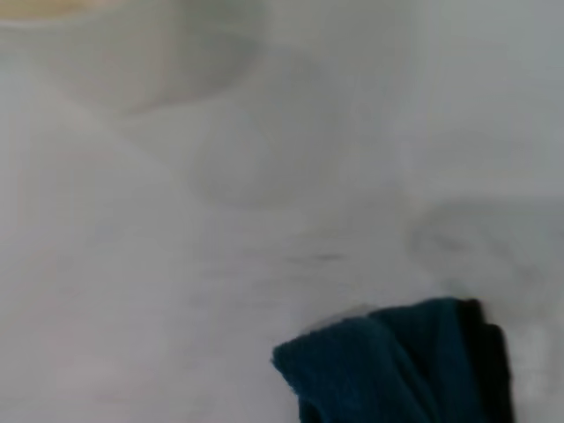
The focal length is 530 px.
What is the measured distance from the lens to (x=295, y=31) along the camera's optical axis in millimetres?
243

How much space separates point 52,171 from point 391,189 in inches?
5.88

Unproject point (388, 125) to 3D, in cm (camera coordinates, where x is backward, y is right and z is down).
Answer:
(-23.9, 4.5, -3.9)

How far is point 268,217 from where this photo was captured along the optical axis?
0.234m

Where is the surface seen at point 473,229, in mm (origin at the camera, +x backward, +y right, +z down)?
(-234, 81, 7)

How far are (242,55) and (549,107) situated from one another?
14.0 centimetres

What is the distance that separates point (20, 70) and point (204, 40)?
0.082 m

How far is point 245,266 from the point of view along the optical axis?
232mm

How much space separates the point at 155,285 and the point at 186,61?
101mm

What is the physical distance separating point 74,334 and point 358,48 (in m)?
0.178

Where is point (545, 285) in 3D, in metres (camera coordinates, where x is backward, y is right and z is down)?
(-0.231, 0.110, 0.031)

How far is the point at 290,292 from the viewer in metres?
0.231

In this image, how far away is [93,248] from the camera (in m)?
0.234

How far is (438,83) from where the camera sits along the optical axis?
9.46 inches

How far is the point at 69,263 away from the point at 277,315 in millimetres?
93

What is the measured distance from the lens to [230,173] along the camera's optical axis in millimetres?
235

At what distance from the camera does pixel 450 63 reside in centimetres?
24.3

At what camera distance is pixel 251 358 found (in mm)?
229
